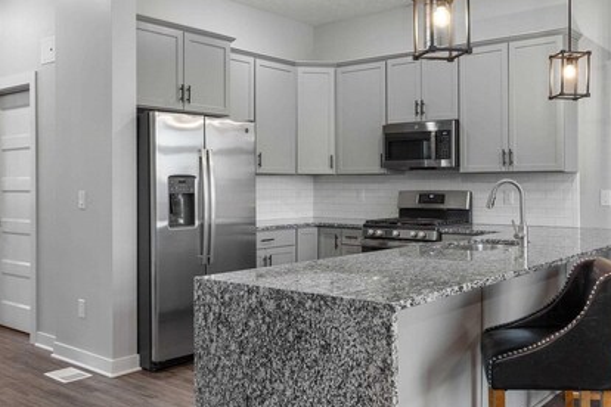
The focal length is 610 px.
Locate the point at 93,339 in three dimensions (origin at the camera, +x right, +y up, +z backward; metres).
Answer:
(-1.41, -0.92, -4.30)

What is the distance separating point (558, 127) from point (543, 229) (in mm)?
784

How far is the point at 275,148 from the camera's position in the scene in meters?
5.67

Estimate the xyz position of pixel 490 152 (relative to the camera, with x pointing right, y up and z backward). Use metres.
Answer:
(1.50, 0.41, -4.78)

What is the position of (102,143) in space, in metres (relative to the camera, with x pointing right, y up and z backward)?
(-1.34, 0.40, -4.18)

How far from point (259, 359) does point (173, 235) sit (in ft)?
7.51

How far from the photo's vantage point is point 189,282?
14.3 feet

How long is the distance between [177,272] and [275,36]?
2.80m

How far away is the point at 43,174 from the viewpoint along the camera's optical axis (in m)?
4.89

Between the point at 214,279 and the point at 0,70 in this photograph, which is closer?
the point at 214,279

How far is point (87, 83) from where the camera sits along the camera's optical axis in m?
4.29

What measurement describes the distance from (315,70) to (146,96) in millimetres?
1935

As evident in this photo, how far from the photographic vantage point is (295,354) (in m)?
1.97

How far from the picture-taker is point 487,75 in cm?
477

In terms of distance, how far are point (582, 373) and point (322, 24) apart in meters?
5.03

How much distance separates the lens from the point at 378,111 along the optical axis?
5.51 m

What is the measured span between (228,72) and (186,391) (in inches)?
99.7

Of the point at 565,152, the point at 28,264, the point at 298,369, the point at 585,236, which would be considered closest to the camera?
the point at 298,369

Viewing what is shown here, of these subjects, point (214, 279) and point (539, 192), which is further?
point (539, 192)

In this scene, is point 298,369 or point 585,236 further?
point 585,236

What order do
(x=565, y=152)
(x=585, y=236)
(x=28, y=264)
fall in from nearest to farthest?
1. (x=585, y=236)
2. (x=565, y=152)
3. (x=28, y=264)

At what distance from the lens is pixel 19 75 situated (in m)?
5.07

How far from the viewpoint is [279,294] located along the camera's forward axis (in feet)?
6.61
